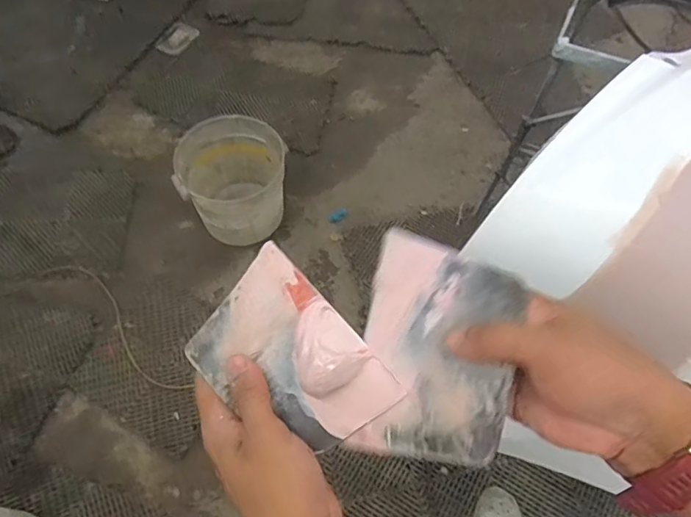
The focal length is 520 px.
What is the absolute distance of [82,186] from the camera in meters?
1.772

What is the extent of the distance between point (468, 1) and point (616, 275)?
1.809 metres

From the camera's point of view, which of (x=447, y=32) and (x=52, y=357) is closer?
(x=52, y=357)

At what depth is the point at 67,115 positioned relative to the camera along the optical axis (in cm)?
188.0

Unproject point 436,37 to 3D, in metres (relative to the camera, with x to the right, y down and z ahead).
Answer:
(0.369, -0.901, 2.128)

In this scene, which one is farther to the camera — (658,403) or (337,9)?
(337,9)

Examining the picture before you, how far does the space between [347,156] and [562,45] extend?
1148 millimetres

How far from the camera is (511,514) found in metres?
1.297

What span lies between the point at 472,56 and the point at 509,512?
5.480ft

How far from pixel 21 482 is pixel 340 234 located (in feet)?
3.683

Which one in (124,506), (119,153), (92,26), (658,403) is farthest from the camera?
(92,26)

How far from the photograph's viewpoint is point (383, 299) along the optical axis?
0.359 m

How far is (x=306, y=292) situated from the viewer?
378mm

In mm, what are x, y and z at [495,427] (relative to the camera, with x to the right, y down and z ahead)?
(90, 102, 314)

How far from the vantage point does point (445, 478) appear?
1369 millimetres

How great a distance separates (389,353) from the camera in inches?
13.65

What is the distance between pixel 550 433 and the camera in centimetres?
31.7

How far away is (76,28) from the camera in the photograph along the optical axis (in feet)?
6.795

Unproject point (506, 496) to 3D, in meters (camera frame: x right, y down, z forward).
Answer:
(0.408, 0.605, 1.328)

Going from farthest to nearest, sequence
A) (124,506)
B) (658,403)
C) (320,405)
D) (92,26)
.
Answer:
(92,26) → (124,506) → (320,405) → (658,403)

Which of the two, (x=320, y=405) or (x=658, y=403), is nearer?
(x=658, y=403)

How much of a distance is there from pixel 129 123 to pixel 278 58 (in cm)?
63.6

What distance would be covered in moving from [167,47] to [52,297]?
1.087m
